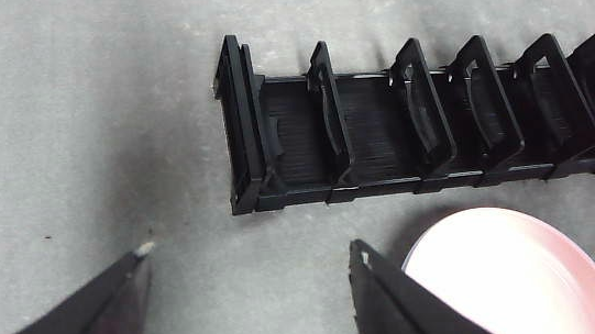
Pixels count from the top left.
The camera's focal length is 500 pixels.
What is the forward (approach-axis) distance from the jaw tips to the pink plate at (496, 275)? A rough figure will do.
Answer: About 25 centimetres.
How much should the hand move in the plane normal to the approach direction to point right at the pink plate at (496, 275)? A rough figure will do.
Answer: The sideways and vertical offset from the gripper's axis to the pink plate at (496, 275) is 20 centimetres right and 18 centimetres down.
